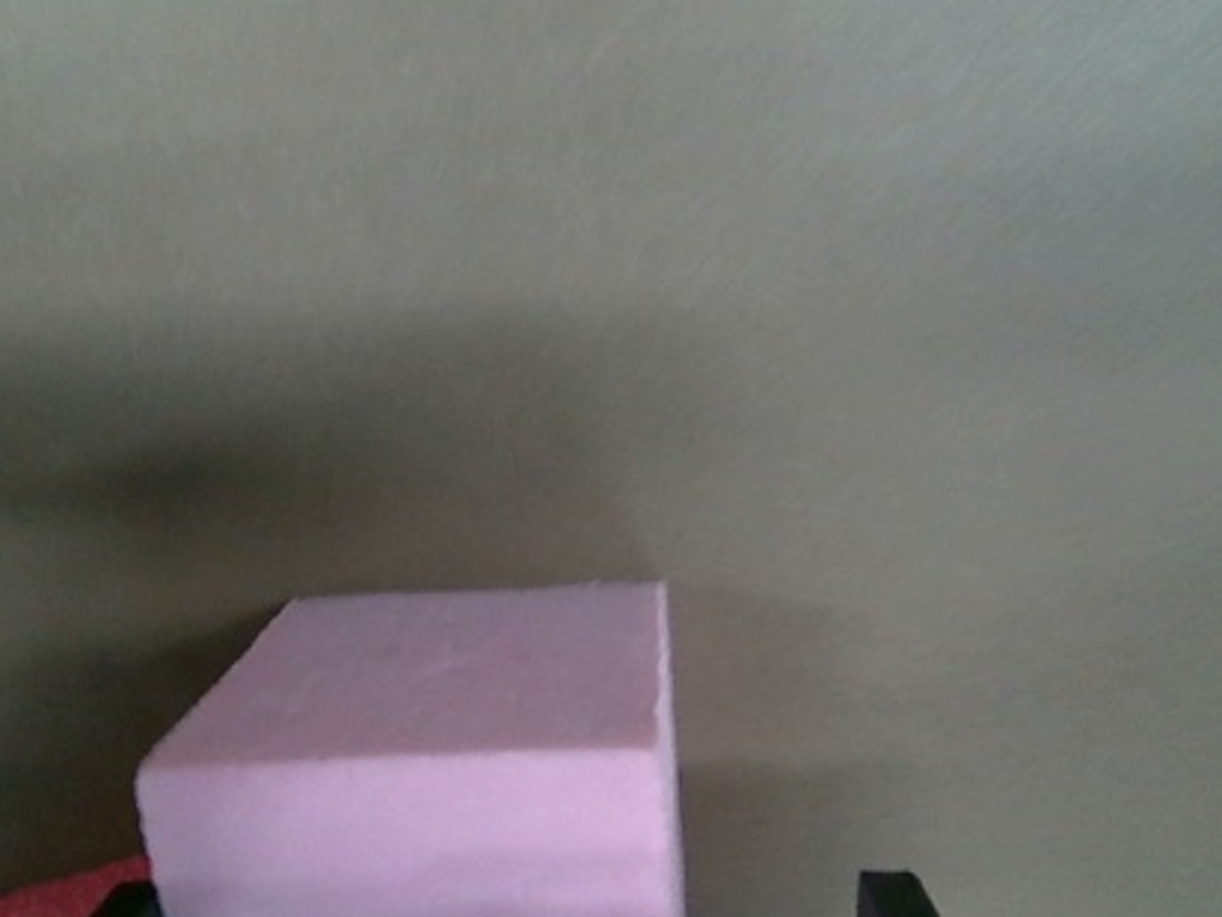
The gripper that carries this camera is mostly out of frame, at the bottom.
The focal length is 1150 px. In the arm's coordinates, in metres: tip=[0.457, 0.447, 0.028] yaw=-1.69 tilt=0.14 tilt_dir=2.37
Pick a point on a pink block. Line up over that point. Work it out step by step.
Pink block: pixel (428, 903)
Going straight down, the gripper lands at: (521, 897)
Error right in the image ≈ -0.006 m
Error up in the image ≈ 0.019 m
Image right, in the arm's axes = (cos(yaw), sin(yaw)) = (cos(-1.69), sin(-1.69)) = (-0.119, -0.993)
Image up, in the arm's axes = (-sin(yaw), cos(yaw)) = (0.993, -0.119)
Move = error right × image right + error up × image up = -0.006 × (-0.119, -0.993) + 0.019 × (0.993, -0.119) = (0.020, 0.004) m
Goal = tip + move = (0.457, 0.447) + (0.020, 0.004) = (0.477, 0.451) m
Distance to move = √(0.020² + 0.004²) = 0.02040 m
Lined up before the move (within 0.02 m)? 0.02040 ≥ 0.02, so no
